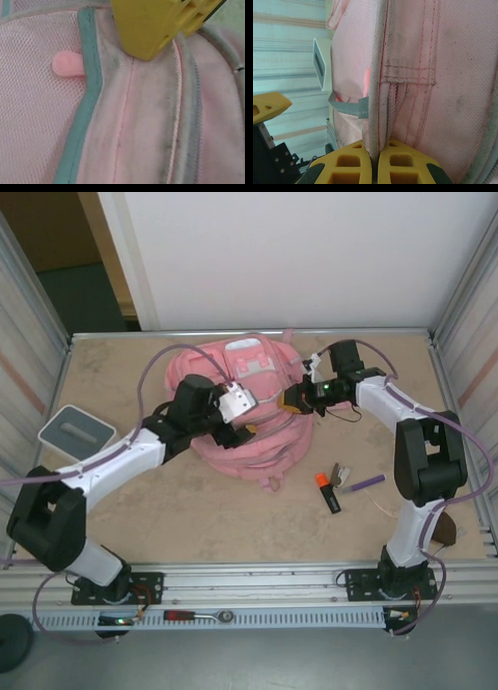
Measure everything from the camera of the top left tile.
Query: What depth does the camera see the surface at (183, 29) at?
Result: 0.161 m
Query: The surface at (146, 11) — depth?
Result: 0.137 m
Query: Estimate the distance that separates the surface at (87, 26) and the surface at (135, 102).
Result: 0.055 m
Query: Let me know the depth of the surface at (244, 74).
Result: 0.170 m
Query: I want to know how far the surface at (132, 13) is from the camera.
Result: 0.143 m
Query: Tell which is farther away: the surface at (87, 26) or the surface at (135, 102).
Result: the surface at (87, 26)
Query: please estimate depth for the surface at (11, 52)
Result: 0.200 m
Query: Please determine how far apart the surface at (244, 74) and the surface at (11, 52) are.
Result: 0.134 m
